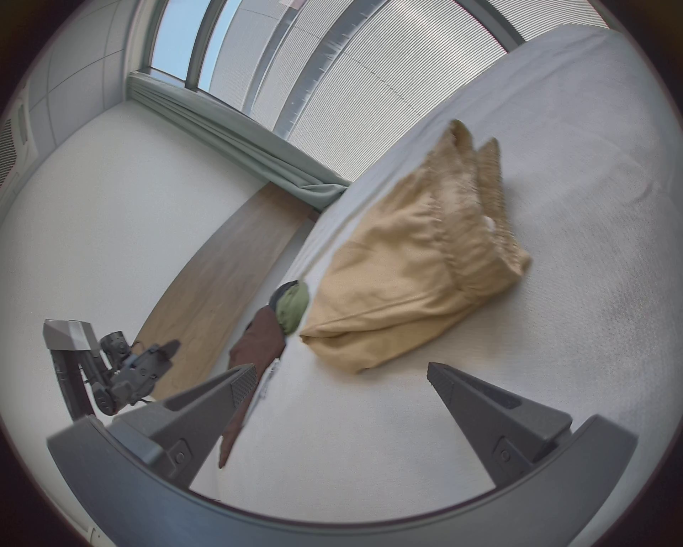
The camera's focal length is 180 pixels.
Tell me which of the spot at pixel x=348, y=172 and the spot at pixel x=383, y=163 is more distant from the lens.
=> the spot at pixel x=348, y=172
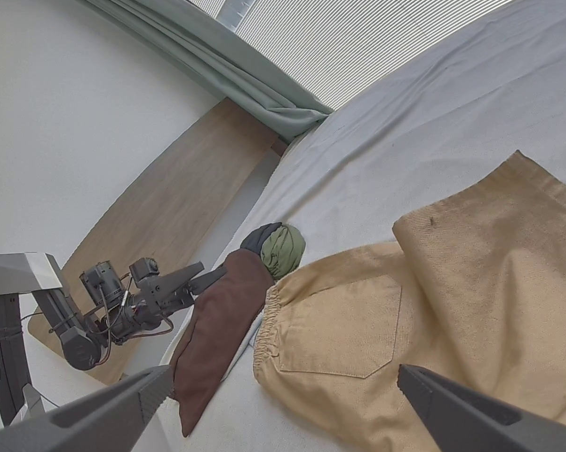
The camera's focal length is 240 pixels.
Tell me which of the spot at pixel x=264, y=350 and the spot at pixel x=381, y=33 is more distant from the lens.
=> the spot at pixel x=381, y=33
